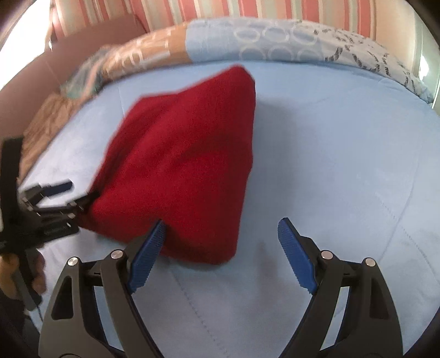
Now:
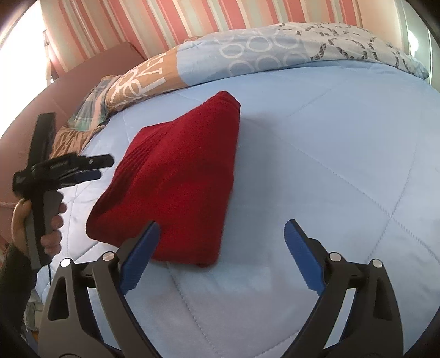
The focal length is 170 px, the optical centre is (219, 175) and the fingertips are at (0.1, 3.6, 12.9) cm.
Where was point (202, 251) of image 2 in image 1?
[216, 246]
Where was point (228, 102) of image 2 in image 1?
[245, 77]
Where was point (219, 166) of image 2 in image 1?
[237, 142]
